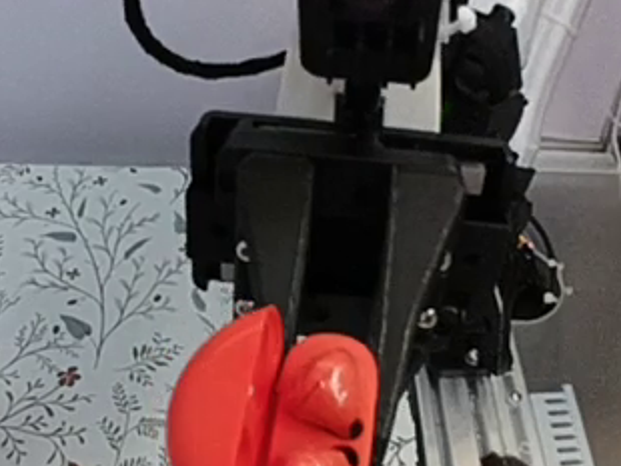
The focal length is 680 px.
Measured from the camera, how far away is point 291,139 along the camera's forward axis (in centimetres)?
19.7

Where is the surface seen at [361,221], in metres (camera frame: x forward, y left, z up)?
(0.201, -0.015, 0.003)

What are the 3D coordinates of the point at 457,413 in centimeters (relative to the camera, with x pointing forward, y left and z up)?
(49.5, -11.2, -13.4)

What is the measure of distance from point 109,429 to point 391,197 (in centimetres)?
35.6

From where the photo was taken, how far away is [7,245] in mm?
580

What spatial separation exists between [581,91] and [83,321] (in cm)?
56.7

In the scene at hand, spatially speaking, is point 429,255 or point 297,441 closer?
point 297,441

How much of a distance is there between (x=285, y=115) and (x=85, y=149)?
1.872ft

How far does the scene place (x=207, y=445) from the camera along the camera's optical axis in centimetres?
11.9

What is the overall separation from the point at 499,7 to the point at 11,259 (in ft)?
1.504

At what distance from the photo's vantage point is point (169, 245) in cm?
60.2

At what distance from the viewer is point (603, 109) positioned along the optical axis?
73.0 centimetres

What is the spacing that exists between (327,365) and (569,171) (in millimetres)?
662

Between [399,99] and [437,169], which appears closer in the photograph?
[437,169]

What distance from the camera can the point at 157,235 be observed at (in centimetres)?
60.8

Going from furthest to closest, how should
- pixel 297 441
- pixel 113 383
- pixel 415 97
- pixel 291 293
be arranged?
pixel 113 383
pixel 415 97
pixel 291 293
pixel 297 441

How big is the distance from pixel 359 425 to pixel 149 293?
1.468 ft

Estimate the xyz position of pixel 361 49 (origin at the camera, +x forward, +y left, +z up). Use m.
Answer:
(0.168, -0.014, 0.046)

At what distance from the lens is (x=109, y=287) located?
0.558m

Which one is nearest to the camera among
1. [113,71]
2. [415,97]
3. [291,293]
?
[291,293]

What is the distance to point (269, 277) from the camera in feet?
0.538

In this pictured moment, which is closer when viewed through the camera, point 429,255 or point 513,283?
point 429,255

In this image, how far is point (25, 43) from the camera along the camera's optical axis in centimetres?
63.9
